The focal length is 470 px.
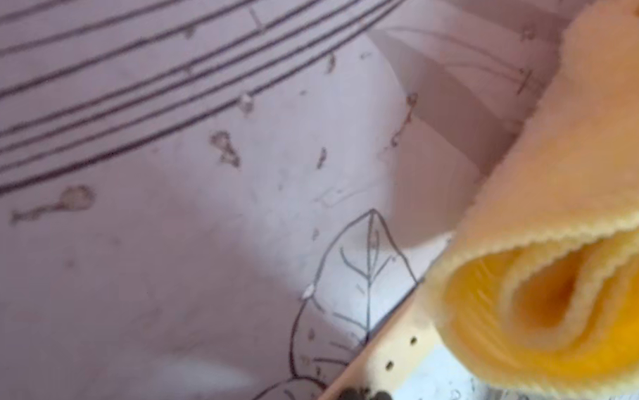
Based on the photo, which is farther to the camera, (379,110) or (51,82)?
(379,110)

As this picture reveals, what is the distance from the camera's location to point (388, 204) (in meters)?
0.091

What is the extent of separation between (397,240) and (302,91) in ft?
0.116

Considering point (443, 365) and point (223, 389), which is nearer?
point (223, 389)

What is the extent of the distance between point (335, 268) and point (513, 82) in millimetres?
51

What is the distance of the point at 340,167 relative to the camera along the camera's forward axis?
83 mm

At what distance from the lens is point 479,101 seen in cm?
9.2

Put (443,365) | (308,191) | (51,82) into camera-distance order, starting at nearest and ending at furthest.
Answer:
(51,82), (308,191), (443,365)

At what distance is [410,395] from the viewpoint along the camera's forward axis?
0.111m

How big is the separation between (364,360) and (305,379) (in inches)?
0.51

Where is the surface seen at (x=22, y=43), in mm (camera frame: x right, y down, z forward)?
(-35, -18, 59)

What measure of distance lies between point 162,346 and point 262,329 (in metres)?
0.016

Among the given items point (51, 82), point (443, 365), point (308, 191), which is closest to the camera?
point (51, 82)

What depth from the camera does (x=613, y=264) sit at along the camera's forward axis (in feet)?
0.231

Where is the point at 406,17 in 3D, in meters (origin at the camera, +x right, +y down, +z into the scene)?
(0.015, -0.030, 0.079)

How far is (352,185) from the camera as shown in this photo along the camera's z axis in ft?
0.281

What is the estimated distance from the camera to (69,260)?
0.230 ft

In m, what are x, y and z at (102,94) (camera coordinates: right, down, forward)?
(-0.028, -0.013, 0.065)

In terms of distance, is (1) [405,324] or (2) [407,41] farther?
(1) [405,324]

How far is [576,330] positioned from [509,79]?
4.7cm

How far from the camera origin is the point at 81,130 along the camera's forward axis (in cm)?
6.5

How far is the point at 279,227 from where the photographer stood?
0.082 metres
